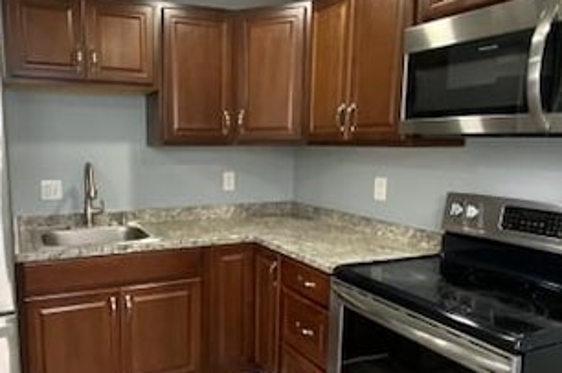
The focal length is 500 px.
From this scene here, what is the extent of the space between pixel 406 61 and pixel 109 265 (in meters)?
1.65

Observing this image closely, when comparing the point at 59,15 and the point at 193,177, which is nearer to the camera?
the point at 59,15

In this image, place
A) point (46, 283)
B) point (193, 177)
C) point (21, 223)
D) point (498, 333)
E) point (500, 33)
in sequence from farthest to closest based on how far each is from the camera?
point (193, 177) > point (21, 223) > point (46, 283) > point (500, 33) > point (498, 333)

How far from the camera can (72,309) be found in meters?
2.33

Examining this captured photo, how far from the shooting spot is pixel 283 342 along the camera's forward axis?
2.64 m

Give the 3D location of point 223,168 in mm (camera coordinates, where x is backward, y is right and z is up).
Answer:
(-3372, -414, 117)

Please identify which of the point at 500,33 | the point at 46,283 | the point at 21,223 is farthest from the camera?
the point at 21,223

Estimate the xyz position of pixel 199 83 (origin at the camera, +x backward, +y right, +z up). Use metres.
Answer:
(-2.91, -0.50, 0.59)

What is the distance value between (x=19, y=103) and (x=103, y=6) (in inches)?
28.9

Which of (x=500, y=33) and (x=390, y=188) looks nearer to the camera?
(x=500, y=33)

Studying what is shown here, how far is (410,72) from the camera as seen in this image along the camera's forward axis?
7.02ft

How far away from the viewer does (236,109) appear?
3.00 metres

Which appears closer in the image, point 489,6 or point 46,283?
point 489,6

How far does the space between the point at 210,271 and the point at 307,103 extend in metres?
1.08

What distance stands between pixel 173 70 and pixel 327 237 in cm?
128

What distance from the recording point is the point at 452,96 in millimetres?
1976

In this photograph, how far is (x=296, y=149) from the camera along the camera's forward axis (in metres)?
3.63

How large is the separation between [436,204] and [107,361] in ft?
6.05

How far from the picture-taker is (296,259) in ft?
8.13

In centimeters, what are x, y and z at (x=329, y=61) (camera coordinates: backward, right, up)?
(-269, 23, 64)

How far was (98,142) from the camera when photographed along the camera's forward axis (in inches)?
116

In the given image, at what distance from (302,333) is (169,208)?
124cm

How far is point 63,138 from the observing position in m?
2.83
